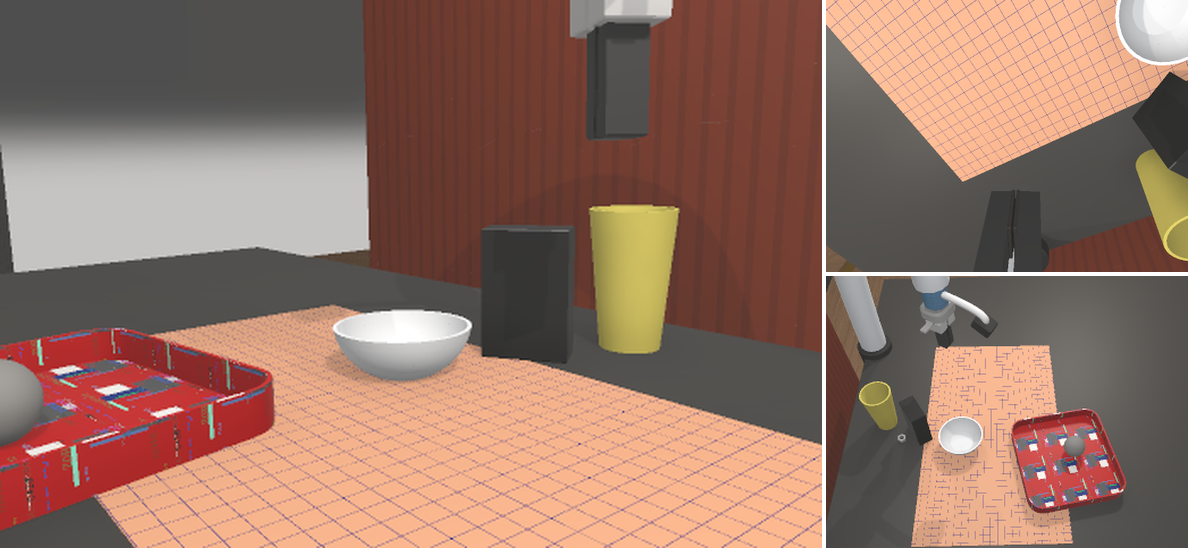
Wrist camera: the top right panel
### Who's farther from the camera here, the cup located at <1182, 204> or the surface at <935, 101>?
Looking at the cup located at <1182, 204> and the surface at <935, 101>, the one further back is the surface at <935, 101>.

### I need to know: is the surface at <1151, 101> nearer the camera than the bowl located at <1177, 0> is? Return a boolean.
False

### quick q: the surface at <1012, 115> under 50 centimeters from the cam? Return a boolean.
True

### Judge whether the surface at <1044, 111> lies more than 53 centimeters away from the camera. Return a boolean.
False

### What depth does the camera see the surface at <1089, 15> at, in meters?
In camera coordinates, the surface at <1089, 15> has a depth of 0.223 meters.

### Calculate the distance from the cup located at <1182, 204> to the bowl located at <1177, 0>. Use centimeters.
In the real scene, the cup located at <1182, 204> and the bowl located at <1177, 0> are separated by 19.0 centimeters, point to point.

